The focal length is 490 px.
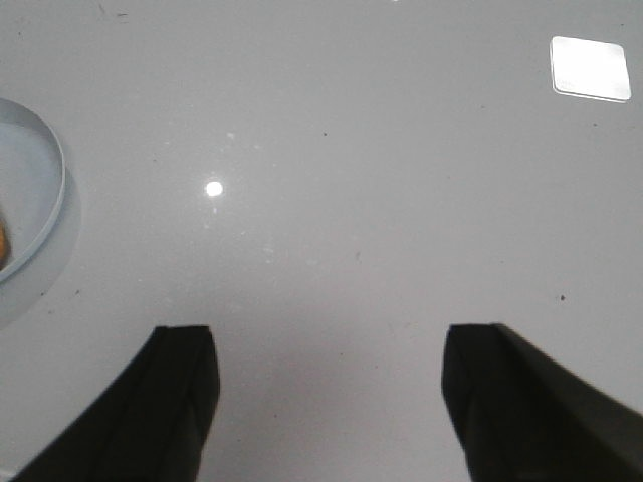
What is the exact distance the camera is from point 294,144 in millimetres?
412

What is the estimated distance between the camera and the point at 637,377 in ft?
1.094

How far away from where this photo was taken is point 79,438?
77 mm

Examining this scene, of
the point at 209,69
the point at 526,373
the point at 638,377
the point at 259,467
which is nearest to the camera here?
the point at 526,373

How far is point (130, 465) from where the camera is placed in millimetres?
72

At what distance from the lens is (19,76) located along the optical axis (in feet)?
1.421

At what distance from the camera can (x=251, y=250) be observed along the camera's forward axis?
36.5 cm

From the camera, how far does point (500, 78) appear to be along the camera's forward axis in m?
0.456

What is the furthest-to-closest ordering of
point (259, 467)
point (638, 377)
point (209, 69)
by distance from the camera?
point (209, 69) > point (638, 377) > point (259, 467)

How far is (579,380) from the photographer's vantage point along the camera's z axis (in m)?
0.085

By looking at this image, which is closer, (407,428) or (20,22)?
(407,428)

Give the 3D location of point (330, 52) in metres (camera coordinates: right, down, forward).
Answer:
(0.011, -0.165, 0.462)

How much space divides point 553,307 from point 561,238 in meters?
0.059

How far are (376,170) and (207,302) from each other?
169 millimetres

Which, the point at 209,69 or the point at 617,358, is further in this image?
the point at 209,69

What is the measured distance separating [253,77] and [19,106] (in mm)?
190

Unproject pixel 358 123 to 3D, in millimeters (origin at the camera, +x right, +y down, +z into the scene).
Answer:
(34, -91, 425)

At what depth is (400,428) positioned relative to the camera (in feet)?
1.024

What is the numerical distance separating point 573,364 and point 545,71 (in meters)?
0.271

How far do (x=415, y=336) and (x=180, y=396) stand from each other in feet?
0.892

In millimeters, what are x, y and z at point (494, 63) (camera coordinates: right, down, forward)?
(165, -154, 464)

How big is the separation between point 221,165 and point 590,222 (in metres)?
0.294

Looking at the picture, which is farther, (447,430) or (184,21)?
(184,21)
